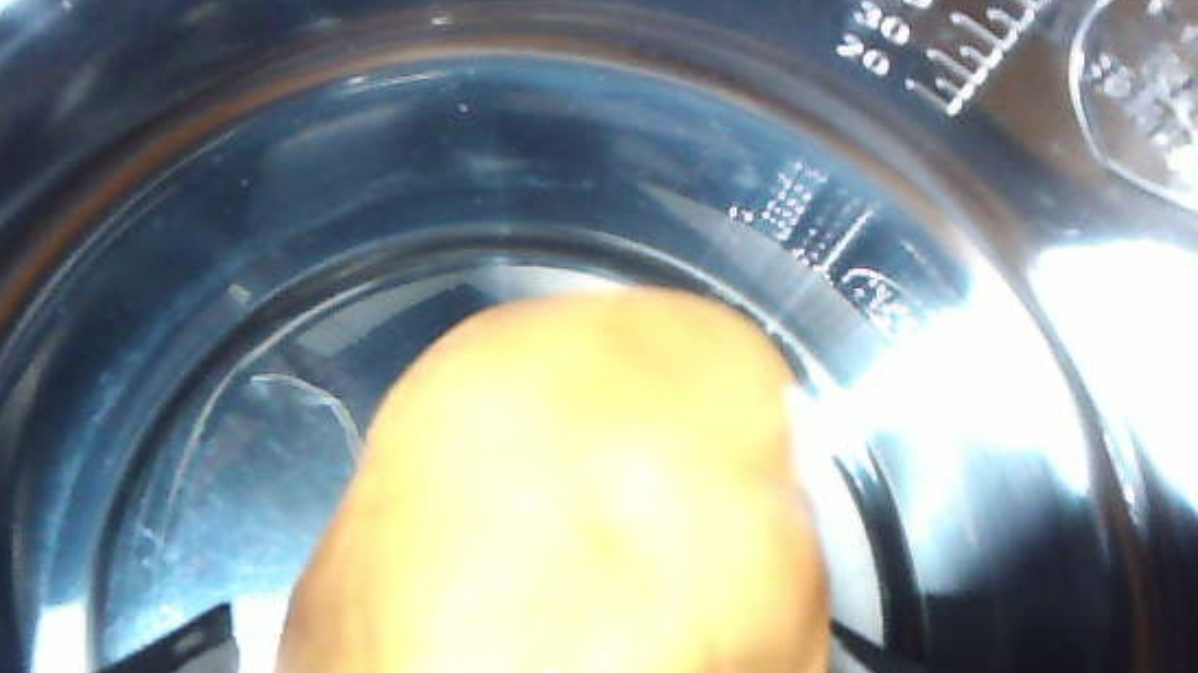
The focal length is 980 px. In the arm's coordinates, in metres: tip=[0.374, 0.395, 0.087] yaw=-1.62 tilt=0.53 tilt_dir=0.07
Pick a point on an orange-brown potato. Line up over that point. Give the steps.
Orange-brown potato: pixel (554, 595)
Where the gripper would land: (515, 628)
Offset right in the image ≈ 0.006 m
Offset up in the image ≈ 0.004 m
Image right, in the arm's axes = (cos(yaw), sin(yaw)) = (cos(-1.62), sin(-1.62)) = (-0.049, -0.999)
Image up, in the arm's axes = (-sin(yaw), cos(yaw)) = (0.999, -0.049)
Move = offset right × image right + offset up × image up = 0.006 × (-0.049, -0.999) + 0.004 × (0.999, -0.049) = (0.004, -0.006) m
New position = tip + move = (0.374, 0.395) + (0.004, -0.006) = (0.378, 0.389) m
Distance to move = √(0.004² + (-0.006)²) = 0.007 m
Lined up before the move (within 0.02 m)? 0.007 < 0.02, so yes
